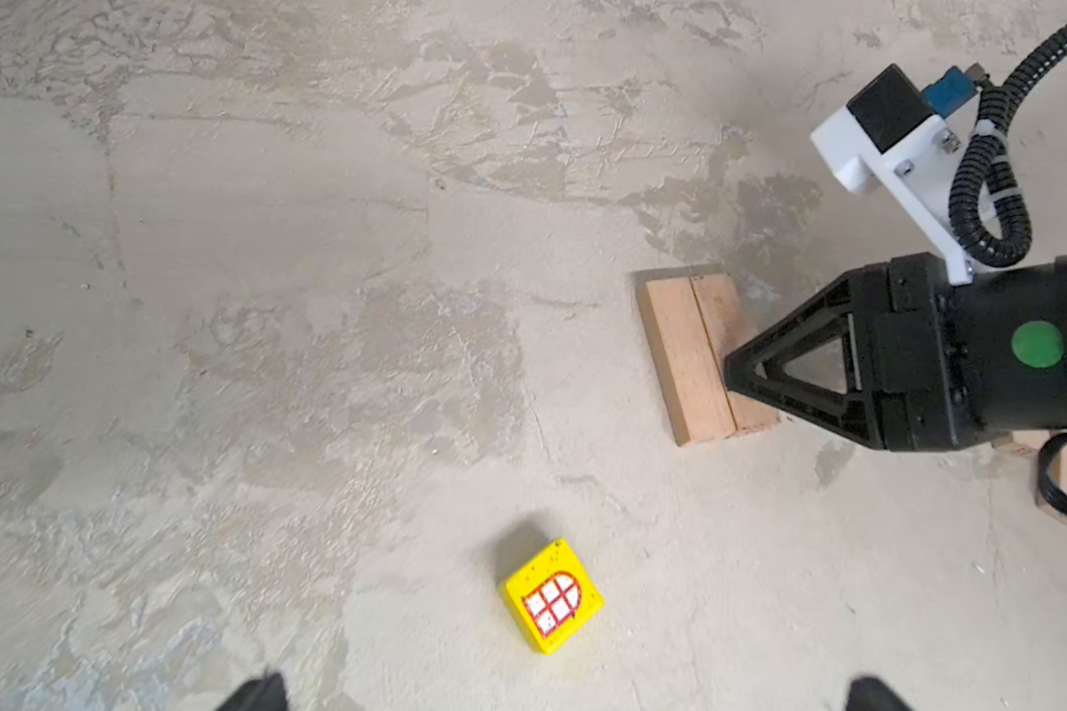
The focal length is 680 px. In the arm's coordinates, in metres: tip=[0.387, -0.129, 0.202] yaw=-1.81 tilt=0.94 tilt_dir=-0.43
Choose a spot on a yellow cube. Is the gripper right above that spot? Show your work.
Yellow cube: pixel (550, 596)
Where the gripper would land: (435, 628)
Offset right in the image ~ 0.041 m
Offset up in the image ~ 0.010 m
Image right, in the arm's axes = (cos(yaw), sin(yaw)) = (cos(-1.81), sin(-1.81)) = (-0.237, -0.972)
Image up, in the arm's axes = (-sin(yaw), cos(yaw)) = (0.972, -0.237)
Move = offset right * image right + offset up * image up = 0.041 * (-0.237, -0.972) + 0.010 * (0.972, -0.237) = (0.000, -0.042) m
Target = tip + move = (0.387, -0.129) + (0.000, -0.042) = (0.387, -0.171) m
Distance to move = sqrt(0.000**2 + (-0.042)**2) = 0.042 m
Lined up (within 0.02 m)? 0.042 >= 0.02, so no
